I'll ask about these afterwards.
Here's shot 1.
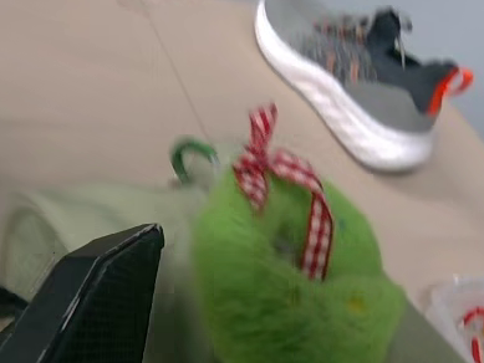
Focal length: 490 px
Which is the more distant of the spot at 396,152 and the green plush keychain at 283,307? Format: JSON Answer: {"answer": "spot at 396,152"}
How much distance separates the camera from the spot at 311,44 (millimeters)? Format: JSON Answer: {"answer_mm": 490}
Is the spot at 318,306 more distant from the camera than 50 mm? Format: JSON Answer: {"answer": true}
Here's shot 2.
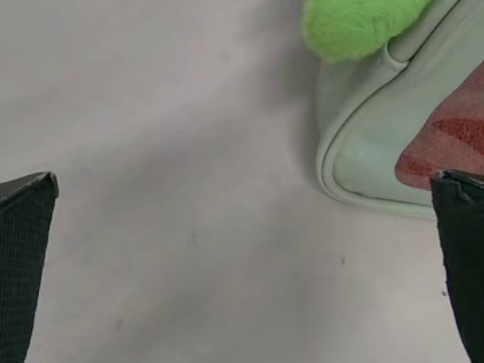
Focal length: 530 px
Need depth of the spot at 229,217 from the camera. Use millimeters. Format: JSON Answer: {"answer_mm": 204}
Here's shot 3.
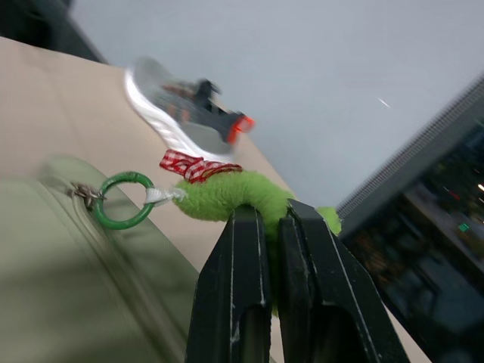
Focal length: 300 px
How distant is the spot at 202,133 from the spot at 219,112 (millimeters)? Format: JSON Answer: {"answer_mm": 51}
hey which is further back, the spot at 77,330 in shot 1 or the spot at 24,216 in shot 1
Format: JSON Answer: {"answer": "spot at 24,216 in shot 1"}
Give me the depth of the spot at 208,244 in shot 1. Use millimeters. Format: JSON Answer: {"answer_mm": 116}
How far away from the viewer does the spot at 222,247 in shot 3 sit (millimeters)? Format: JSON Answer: {"answer_mm": 66}
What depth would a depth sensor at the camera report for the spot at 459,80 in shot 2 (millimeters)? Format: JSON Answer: {"answer_mm": 172}
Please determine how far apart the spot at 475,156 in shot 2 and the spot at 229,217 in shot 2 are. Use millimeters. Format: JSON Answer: {"answer_mm": 92}
